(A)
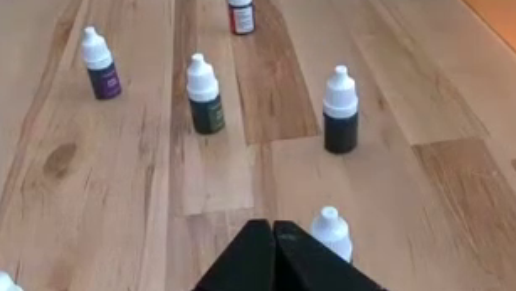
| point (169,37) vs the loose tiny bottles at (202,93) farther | point (169,37) |
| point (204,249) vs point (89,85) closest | point (204,249) |
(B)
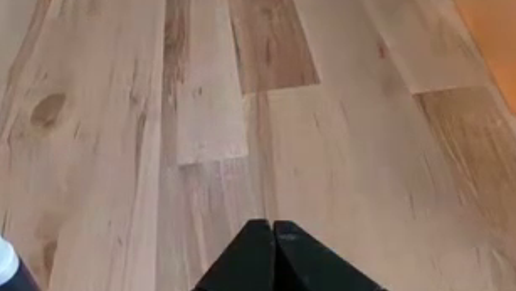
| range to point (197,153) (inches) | 11 |
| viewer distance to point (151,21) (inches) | 15 |
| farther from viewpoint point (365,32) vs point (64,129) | point (365,32) |
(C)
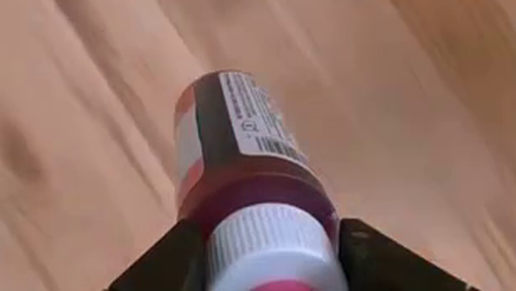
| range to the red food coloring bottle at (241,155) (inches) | 4 |
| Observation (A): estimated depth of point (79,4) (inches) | 20 |
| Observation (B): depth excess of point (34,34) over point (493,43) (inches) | 3 |
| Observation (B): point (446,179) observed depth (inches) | 10 |
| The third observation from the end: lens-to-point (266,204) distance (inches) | 11 |
